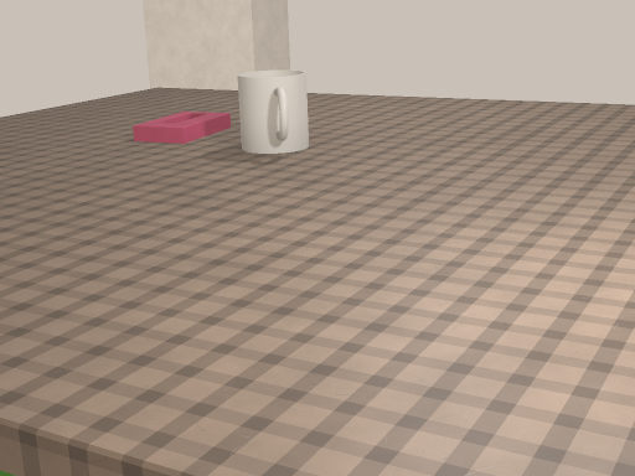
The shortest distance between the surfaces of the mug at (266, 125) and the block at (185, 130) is 8.5 centimetres.
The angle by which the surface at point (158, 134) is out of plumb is 0 degrees.
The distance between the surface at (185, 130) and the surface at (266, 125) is 14.1 centimetres.
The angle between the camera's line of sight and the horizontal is 17 degrees.
